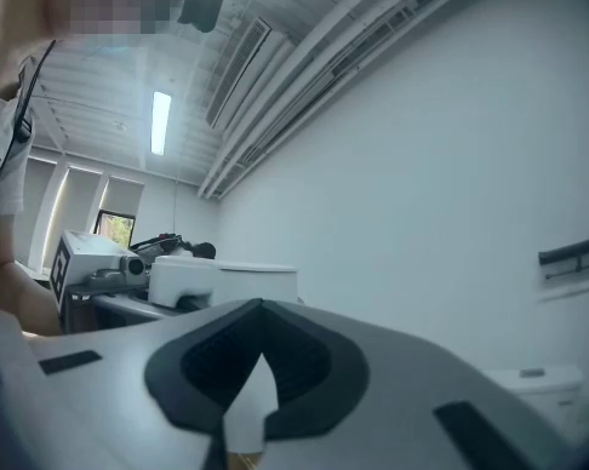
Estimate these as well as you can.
**Question:** Compute the depth of the surface at (382,135) in camera coordinates.
**Answer:** 3.2 ft

**Question:** Compute the depth of the surface at (262,114) in camera coordinates.
**Answer:** 5.0 ft

**Question:** Compute the depth of the surface at (250,233) in camera coordinates.
**Answer:** 7.1 ft

**Question:** Compute the depth of the surface at (142,152) in camera coordinates.
**Answer:** 6.5 ft

